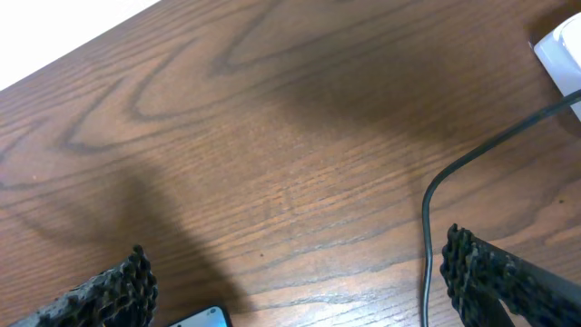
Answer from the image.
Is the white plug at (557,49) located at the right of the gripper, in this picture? Yes
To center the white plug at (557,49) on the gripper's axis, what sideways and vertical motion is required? Right by 19.1 cm; up by 5.8 cm
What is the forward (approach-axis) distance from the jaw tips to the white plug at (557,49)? 15.2 cm
